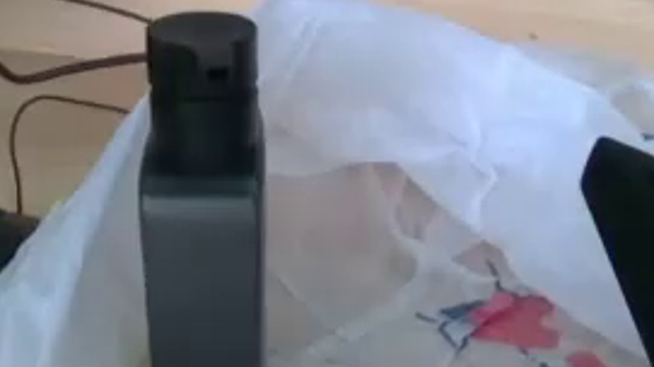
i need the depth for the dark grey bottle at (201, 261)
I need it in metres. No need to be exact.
That's 0.23 m.
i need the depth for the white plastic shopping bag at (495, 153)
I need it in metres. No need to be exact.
That's 0.37 m.
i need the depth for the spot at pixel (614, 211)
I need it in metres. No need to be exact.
That's 0.12 m.
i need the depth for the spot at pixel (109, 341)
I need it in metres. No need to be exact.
That's 0.24 m.
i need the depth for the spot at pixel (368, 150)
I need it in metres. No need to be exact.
That's 0.38 m.
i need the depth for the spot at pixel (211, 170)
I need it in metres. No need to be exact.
That's 0.23 m.
